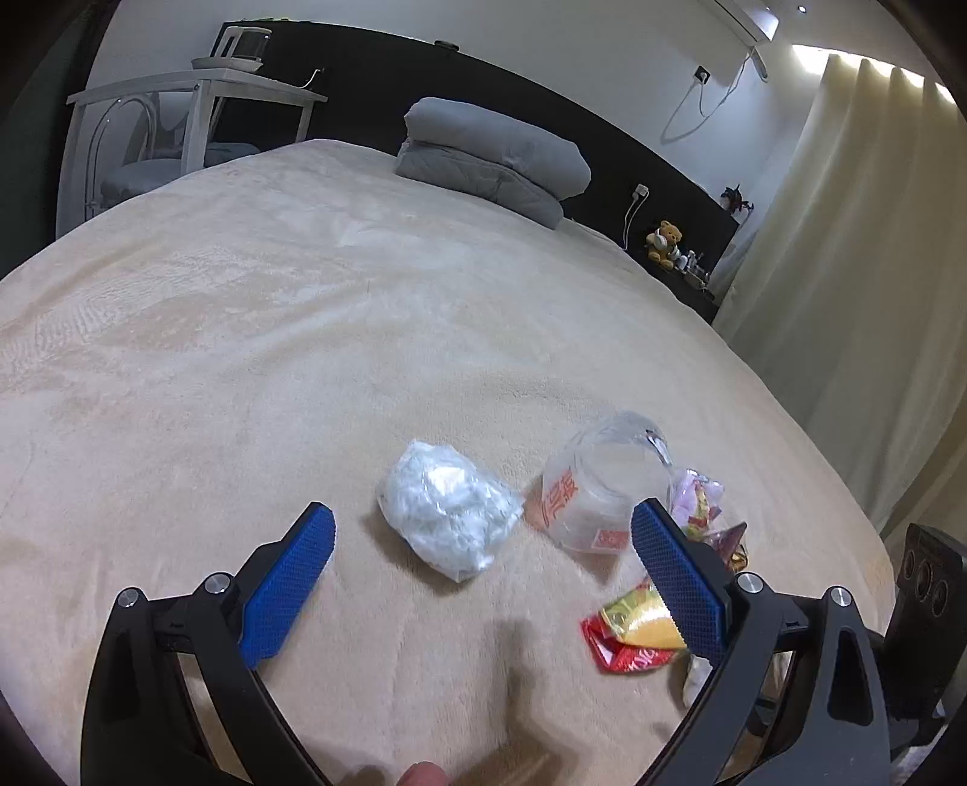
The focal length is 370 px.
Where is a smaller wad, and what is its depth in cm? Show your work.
Pixel: (448, 508)
Edges: (390, 471), (500, 547)
Size in the image = sqrt((500 - 390)^2 + (547 - 471)^2) = 134 px
Actual size ≈ 5.6 cm
Distance from the camera = focal length * actual size / size in the image = 370 * 5.6 / 134 = 15.5 cm
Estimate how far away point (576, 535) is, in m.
0.189
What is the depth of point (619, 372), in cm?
39.0
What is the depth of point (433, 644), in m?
0.123
